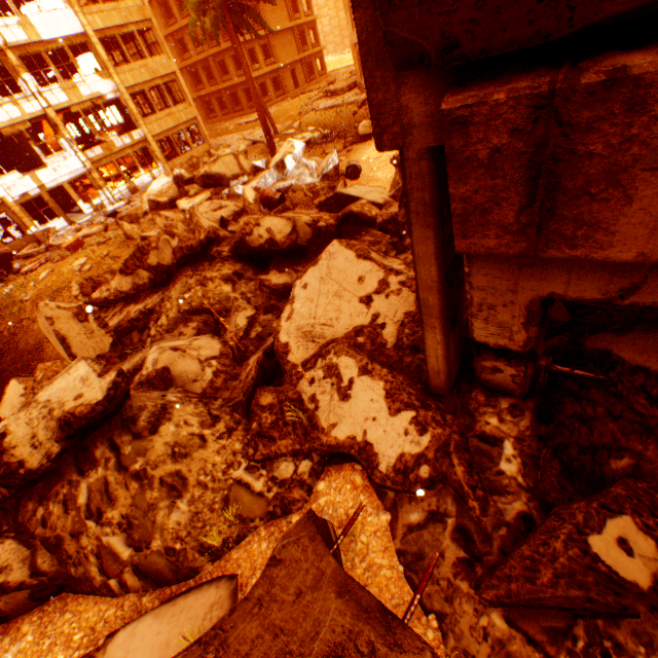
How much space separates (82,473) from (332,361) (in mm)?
2522

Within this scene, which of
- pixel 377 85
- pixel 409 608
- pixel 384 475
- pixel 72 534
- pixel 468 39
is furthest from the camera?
pixel 72 534

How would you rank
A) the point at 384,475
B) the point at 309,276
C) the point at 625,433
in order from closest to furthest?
the point at 625,433, the point at 384,475, the point at 309,276

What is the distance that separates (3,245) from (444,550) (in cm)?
2655

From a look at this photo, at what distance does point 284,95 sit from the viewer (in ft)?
135

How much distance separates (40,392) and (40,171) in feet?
79.6

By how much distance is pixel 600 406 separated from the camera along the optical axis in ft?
7.31

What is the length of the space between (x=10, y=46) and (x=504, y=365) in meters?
28.6

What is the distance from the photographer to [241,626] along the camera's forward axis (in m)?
1.68

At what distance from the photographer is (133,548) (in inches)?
111

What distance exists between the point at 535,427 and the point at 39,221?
3382cm

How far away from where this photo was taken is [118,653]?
8.09ft

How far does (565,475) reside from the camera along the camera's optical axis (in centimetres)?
233

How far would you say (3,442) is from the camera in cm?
282

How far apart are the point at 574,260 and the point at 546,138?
538 mm

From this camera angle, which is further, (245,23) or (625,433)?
(245,23)

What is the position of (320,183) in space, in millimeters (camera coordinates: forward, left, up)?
(10609, 282, 4691)

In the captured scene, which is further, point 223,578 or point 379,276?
point 379,276

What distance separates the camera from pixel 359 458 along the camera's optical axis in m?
2.90

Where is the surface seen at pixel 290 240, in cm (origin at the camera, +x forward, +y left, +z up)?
(555, 65, 150)

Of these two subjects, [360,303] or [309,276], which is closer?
[360,303]

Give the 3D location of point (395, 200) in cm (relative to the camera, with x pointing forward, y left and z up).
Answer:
(779, -157, 303)

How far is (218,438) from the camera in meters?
3.20
